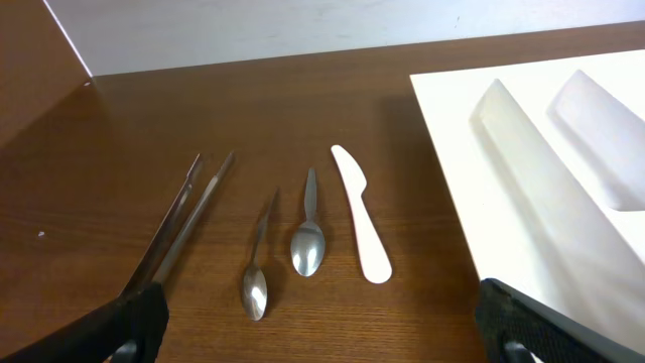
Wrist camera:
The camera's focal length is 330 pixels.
How far must I push the gripper forward so the fingertips line up with the spoon at (x=307, y=241) in centimeters?
I'd say 15.1 cm.
The spoon at (x=307, y=241) — left of the gripper or not? (Y/N)
Y
Robot, is the white plastic knife at (x=375, y=261) under 10 cm from your finger tips? (Y/N)
N
